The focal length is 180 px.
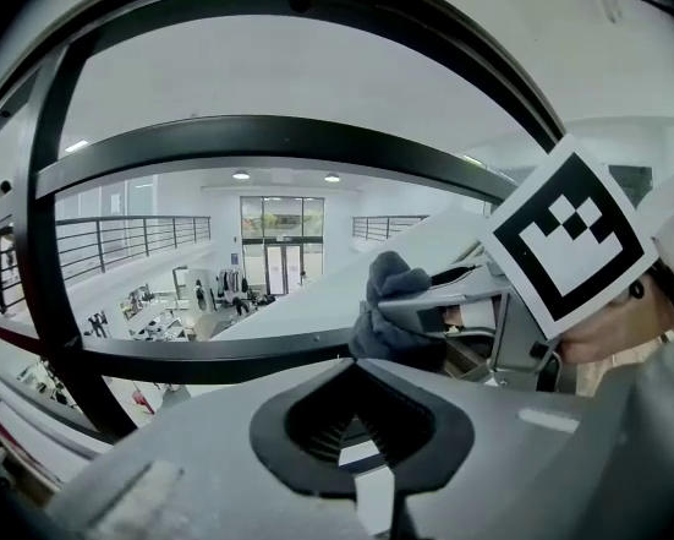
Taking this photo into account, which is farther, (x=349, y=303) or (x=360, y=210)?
(x=360, y=210)

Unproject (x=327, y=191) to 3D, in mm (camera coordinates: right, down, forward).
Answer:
(-432, -3247, 7373)

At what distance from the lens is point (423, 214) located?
3.81 meters

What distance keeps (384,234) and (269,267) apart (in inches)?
195.57

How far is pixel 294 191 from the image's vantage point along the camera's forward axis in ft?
23.35

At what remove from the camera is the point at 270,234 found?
7406mm

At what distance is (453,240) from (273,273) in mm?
7179

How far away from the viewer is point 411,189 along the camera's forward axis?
13.558 ft

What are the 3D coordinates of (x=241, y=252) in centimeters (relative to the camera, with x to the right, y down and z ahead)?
(-381.3, -68.4, 704.2)

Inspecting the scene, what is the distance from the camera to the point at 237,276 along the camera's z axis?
6.97 metres

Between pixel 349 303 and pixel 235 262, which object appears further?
pixel 235 262

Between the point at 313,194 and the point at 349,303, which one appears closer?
the point at 349,303

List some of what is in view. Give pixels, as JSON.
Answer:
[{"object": "black rail bar", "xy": [262, 140]}]

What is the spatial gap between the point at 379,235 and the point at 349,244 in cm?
259.5

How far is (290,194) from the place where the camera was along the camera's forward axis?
7.13 metres

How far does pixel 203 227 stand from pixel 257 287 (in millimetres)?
3229

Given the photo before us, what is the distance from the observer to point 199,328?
5478 millimetres

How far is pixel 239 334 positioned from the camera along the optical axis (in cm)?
164.6
